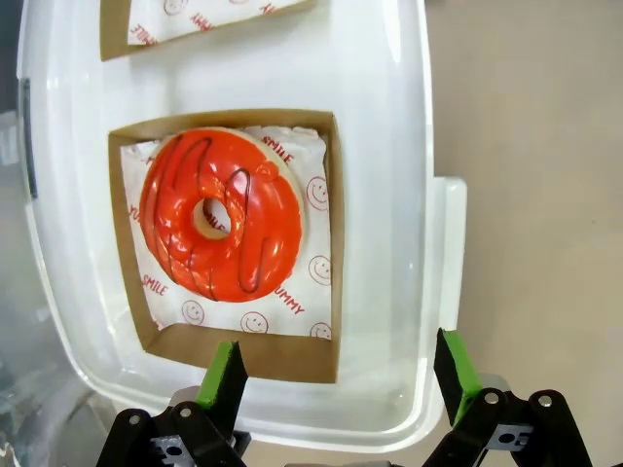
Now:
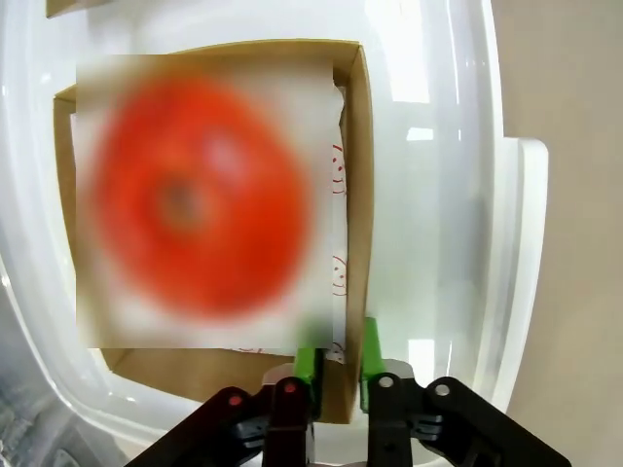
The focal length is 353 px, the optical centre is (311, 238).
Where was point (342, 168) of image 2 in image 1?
[325, 193]
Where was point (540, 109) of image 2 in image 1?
[472, 153]
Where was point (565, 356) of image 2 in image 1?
[500, 346]
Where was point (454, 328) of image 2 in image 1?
[403, 315]
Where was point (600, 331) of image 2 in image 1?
[530, 327]
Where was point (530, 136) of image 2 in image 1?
[462, 174]
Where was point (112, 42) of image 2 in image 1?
[151, 83]
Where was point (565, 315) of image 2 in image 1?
[496, 311]
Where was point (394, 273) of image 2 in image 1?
[357, 271]
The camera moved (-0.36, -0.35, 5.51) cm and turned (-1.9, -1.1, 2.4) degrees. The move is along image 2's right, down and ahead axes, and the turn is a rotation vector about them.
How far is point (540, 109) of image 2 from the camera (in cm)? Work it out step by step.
Match in image 1: (472, 153)
Lens distortion: too large to triangulate
Estimated depth ≈ 11.1 cm
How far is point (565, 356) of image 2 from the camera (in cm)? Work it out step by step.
Match in image 1: (500, 346)
Lens distortion: too large to triangulate
Estimated depth ≈ 14.1 cm
